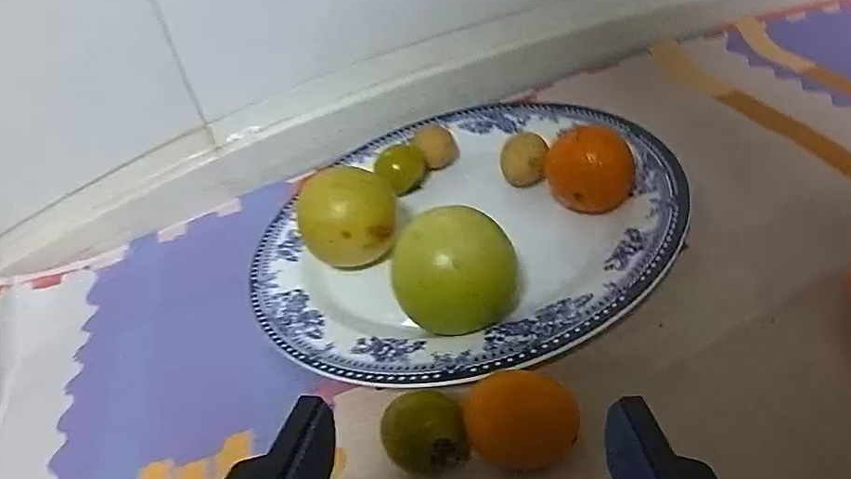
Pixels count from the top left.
Is a right pan the correct fix for the blue-patterned plate at (x=649, y=263) being off-centre? Return JSON. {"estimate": "yes"}
Which way should the blue-patterned plate at (x=649, y=263) slide to get farther from the centre of the photo, right or left? Return JSON. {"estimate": "right"}
Suppose each object is pasted where the other one was. Is the yellow-green apple at (x=345, y=216) now to the left or right of the small orange at (x=522, y=420)? Return JSON. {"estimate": "right"}
If a horizontal line swept down the image from its top edge, which would it touch first, the small green fruit at (x=421, y=432) or the yellow-green apple at (x=345, y=216)? Return JSON. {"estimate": "the yellow-green apple"}
